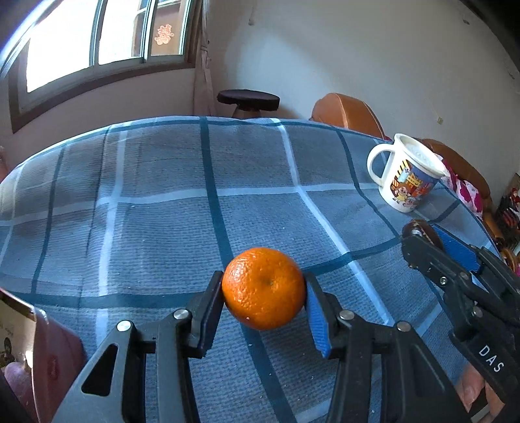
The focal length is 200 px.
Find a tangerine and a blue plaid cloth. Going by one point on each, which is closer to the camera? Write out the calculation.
Tangerine: pixel (264, 291), depth ≈ 9.3 cm
Blue plaid cloth: pixel (120, 221), depth ≈ 15.2 cm
Depths: 9.3 < 15.2
Closer to the camera: tangerine
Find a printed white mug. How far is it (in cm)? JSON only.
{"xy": [412, 170], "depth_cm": 20.4}
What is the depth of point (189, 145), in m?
0.206
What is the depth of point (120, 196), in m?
0.168
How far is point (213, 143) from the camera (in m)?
0.216
